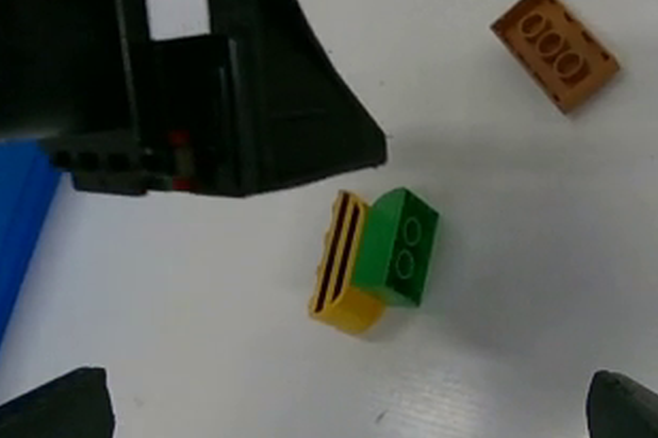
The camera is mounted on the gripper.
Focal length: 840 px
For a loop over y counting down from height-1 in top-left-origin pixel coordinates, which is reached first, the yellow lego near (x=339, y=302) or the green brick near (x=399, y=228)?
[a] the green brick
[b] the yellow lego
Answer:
b
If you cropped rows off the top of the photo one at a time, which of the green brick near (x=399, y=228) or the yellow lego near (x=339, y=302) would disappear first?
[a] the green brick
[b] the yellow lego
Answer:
a
